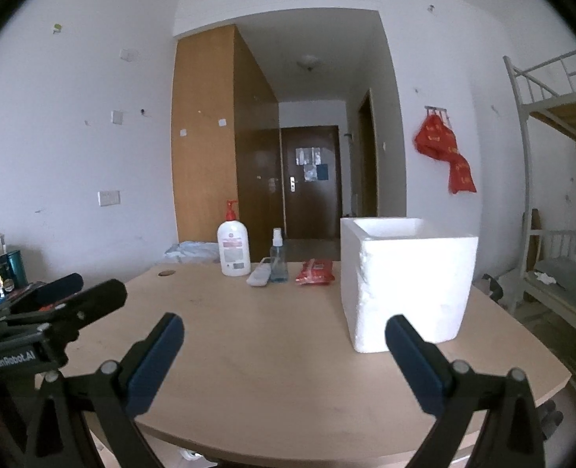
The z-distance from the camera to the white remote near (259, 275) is 22.7 inches.
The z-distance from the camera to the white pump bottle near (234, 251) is 24.1 inches.
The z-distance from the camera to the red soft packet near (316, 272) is 21.2 inches.
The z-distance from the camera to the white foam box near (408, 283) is 10.4 inches.
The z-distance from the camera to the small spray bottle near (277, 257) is 22.5 inches.
